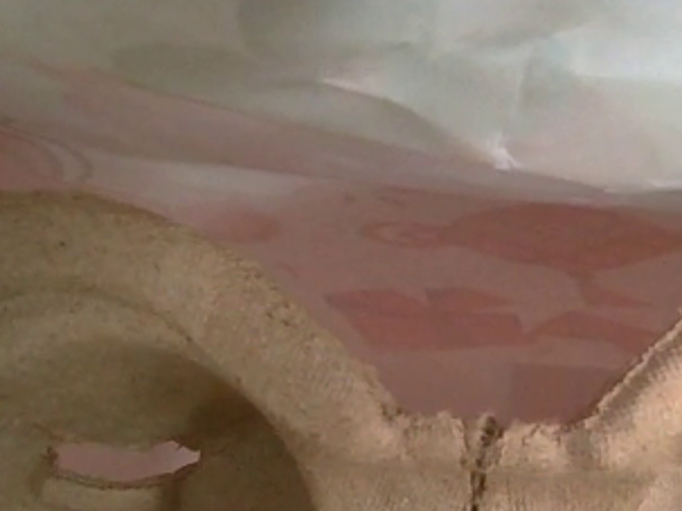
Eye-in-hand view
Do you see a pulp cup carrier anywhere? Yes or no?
Yes
